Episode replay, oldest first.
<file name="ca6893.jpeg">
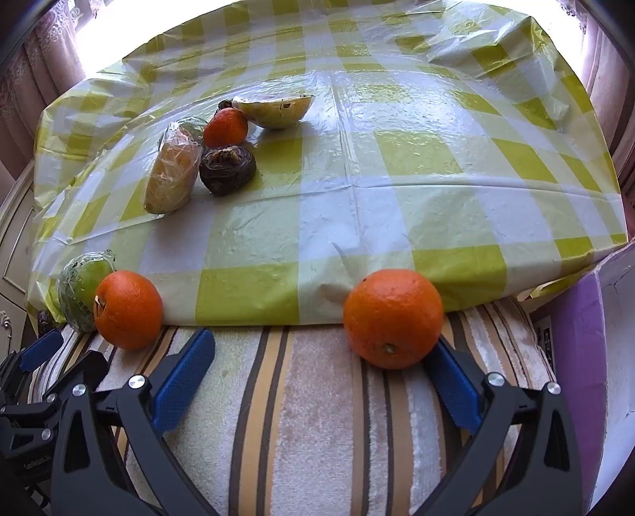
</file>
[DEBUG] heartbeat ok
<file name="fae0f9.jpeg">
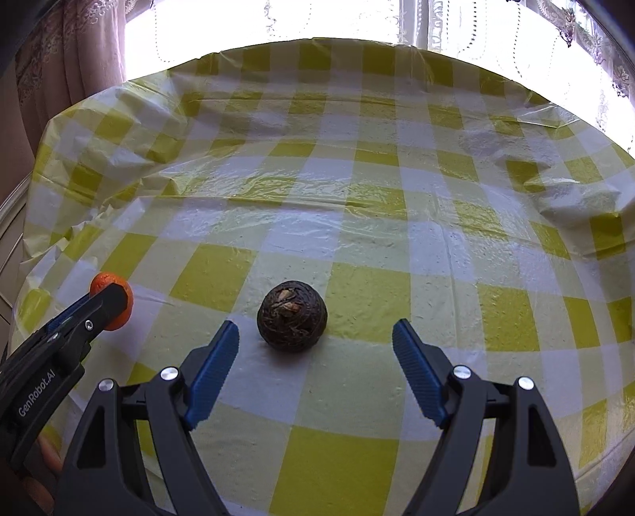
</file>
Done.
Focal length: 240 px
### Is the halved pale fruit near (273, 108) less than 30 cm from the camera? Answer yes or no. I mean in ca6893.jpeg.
yes

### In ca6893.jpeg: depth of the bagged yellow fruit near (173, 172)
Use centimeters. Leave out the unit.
11.9

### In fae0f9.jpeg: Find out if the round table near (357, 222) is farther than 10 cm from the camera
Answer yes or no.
yes

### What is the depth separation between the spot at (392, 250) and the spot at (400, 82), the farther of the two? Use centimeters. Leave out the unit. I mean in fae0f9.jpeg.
14.0

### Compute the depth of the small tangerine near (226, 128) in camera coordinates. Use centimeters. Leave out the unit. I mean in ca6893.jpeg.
15.9

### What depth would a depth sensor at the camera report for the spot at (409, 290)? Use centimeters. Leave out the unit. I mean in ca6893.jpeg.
8.2

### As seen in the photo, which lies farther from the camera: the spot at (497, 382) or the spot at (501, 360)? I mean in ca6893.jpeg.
spot at (501, 360)

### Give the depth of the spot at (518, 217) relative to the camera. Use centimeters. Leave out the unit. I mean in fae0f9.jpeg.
20.9

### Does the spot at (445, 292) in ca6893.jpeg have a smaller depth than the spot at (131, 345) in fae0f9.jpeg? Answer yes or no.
yes

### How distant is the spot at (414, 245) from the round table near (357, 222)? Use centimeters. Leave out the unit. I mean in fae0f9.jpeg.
5.2

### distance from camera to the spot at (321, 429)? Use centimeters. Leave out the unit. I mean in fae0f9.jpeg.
10.4

